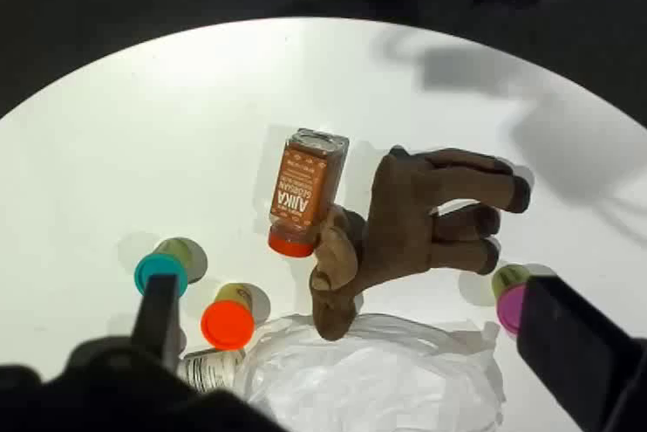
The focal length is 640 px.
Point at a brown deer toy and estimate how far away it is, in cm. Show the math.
Location: (398, 219)
Opposite edges: (315, 265), (521, 175)
Span in pixels = √((521 - 315)² + (265 - 175)²) = 225 px
Actual span ≈ 19.2 cm
Distance from the camera = focal length · actual span / span in pixels = 640 · 19.2 / 225 = 54.6 cm
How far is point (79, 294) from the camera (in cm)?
68.5
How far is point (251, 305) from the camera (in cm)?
63.5
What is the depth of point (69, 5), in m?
1.374
